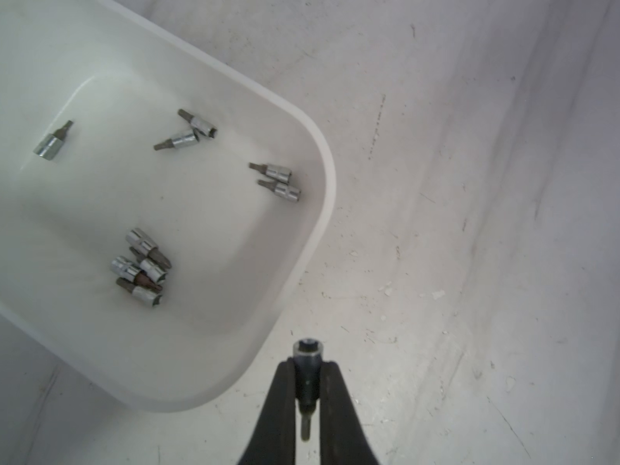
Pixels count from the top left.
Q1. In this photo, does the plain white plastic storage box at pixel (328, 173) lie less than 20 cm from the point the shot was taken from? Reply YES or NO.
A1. YES

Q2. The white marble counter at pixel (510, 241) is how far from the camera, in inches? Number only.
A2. 7.8

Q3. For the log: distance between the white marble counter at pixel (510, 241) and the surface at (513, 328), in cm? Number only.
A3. 6.0

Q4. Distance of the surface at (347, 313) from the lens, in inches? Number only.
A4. 7.6

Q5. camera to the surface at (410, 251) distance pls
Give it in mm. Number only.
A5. 199

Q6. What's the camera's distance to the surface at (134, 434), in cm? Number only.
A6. 18.6

